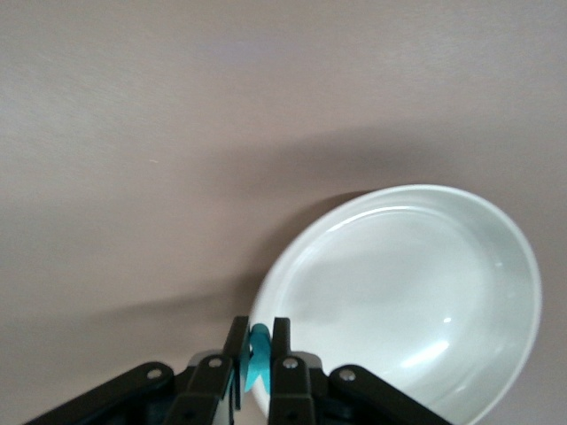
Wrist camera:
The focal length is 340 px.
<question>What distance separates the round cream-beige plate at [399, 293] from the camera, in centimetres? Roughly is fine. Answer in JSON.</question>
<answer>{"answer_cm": 24}</answer>
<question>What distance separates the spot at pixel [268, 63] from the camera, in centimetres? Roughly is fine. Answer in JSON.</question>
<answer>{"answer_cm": 19}</answer>
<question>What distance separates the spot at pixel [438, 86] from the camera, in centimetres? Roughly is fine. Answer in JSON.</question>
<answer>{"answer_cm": 21}</answer>
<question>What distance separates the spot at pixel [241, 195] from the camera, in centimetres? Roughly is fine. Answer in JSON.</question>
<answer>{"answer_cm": 21}</answer>
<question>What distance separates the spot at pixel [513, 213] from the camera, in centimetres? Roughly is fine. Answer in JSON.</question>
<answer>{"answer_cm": 24}</answer>
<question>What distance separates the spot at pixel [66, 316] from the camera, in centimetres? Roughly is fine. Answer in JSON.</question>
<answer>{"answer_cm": 21}</answer>
